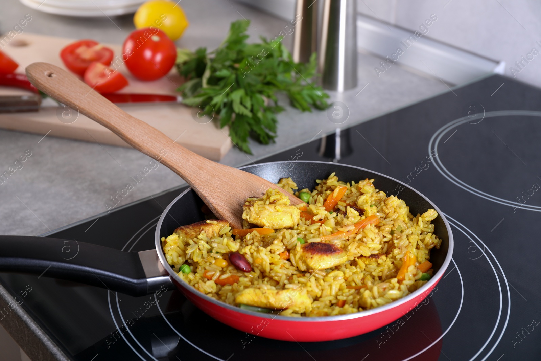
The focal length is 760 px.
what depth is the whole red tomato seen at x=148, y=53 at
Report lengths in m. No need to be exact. It's about 0.93 m away.
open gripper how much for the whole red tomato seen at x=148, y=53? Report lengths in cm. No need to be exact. 7 cm or so.
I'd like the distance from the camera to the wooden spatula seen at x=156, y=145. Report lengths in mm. Around 659 mm.
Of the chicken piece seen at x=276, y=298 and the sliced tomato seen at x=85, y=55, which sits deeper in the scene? The sliced tomato.
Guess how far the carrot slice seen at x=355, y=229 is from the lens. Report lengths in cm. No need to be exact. Maybe 64 cm.
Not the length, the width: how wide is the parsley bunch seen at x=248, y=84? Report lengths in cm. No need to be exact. The parsley bunch seen at x=248, y=84: about 15 cm.
